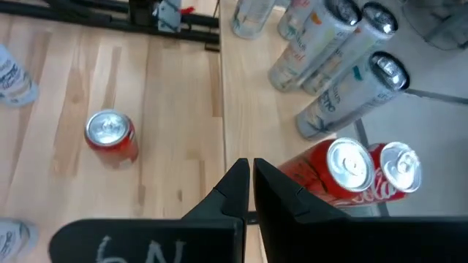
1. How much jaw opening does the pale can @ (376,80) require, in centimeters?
approximately 5.1 centimeters
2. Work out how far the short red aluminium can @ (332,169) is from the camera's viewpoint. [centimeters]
approximately 22.6 centimeters
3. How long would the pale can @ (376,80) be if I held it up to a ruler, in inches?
approximately 6.1 inches
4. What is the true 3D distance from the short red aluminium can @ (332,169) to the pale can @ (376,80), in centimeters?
approximately 10.7 centimeters
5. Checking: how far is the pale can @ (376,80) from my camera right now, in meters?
approximately 0.248 meters
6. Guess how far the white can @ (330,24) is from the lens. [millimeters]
approximately 275 millimeters
